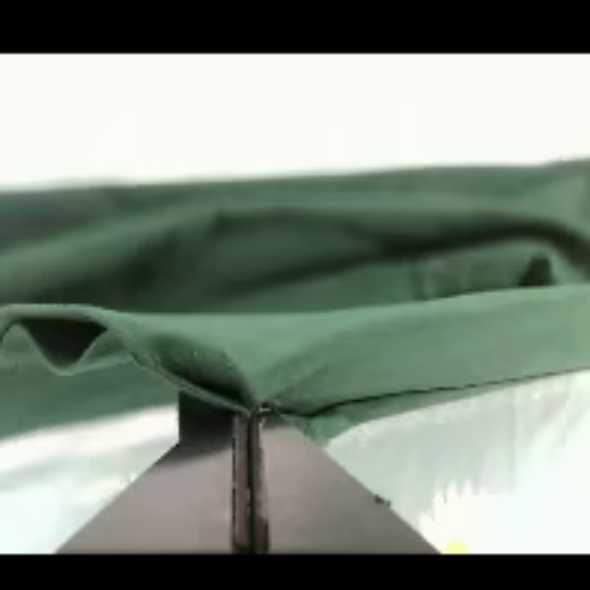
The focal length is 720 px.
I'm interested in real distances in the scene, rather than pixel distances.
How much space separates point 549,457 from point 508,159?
0.827 ft

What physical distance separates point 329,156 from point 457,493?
26.4 centimetres

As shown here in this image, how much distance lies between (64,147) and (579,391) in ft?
1.682

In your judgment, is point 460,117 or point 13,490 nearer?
point 13,490

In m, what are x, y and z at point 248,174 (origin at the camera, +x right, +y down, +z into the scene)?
(-0.025, -0.066, 0.390)

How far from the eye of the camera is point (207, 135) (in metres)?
0.373

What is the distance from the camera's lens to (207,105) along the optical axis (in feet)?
1.225

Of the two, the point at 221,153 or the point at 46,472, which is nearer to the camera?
the point at 46,472

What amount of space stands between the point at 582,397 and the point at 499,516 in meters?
0.159

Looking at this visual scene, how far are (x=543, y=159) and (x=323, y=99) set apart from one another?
0.842 ft

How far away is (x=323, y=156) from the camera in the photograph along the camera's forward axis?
1.413 feet

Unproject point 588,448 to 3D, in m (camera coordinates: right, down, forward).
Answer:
(0.267, 0.140, 0.662)

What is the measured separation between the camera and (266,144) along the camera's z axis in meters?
0.401

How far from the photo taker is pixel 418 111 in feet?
1.620

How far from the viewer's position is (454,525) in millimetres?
523

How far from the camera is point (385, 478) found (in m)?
0.473

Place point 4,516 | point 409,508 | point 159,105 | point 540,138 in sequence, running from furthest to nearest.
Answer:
point 540,138
point 409,508
point 159,105
point 4,516

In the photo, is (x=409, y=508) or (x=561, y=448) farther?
(x=561, y=448)

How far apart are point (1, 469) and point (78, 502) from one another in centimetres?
4.1

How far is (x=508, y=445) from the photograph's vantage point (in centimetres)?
56.9

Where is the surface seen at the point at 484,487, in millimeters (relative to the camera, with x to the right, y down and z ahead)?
(143, 146, 546)

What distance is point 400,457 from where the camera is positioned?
0.481 meters

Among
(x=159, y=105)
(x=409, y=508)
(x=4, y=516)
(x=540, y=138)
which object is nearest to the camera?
(x=4, y=516)
